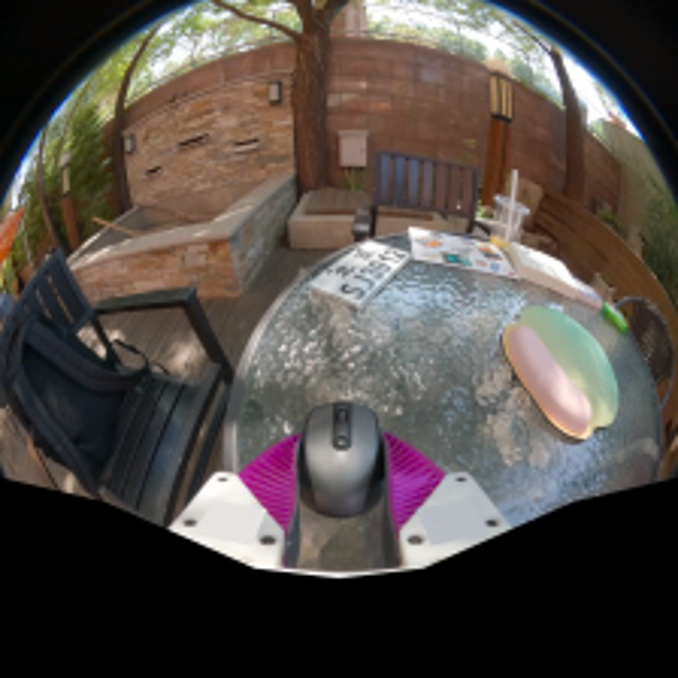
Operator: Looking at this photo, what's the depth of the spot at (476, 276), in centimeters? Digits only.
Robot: 38.9
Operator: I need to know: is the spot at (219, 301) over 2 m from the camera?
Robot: no
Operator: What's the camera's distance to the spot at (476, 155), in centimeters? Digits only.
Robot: 239.2
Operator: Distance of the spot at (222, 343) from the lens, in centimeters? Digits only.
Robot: 129.1
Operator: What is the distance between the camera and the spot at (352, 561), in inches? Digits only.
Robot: 5.1
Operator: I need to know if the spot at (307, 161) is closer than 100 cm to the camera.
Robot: no
